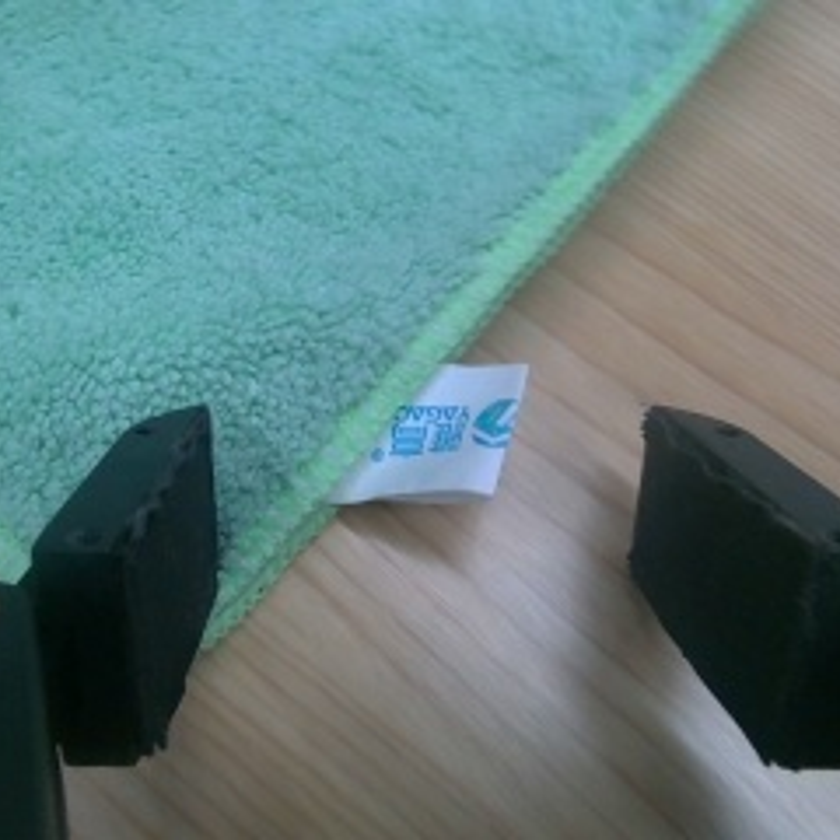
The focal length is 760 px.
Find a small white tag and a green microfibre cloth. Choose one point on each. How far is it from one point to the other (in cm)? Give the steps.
Small white tag: pixel (432, 463), depth ≈ 10.8 cm
Green microfibre cloth: pixel (155, 204), depth ≈ 12.2 cm
Difference in the image plane ≈ 5.9 cm
Depth difference = 12.2 − 10.8 = 1.4 cm
Distance = √(difference in the image plane² + depth difference²) = √(5.9² + 1.4²) = 6.1 cm
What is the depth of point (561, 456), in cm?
11.3
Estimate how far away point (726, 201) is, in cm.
13.2
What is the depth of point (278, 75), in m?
0.135
